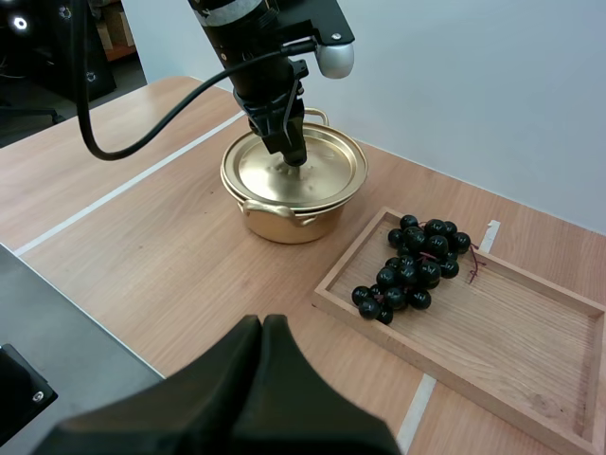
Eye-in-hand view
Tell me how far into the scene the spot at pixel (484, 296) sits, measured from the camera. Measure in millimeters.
Maybe 391 millimeters.
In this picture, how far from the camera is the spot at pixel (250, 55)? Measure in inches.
11.5 inches, roughly.
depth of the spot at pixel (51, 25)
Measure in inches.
The camera is 66.0 inches from the spot at pixel (51, 25).
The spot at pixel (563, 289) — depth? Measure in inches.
It's 15.0 inches away.
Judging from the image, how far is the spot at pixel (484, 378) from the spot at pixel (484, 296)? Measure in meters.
Best guess: 0.094 meters.
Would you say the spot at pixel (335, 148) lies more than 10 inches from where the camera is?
Yes
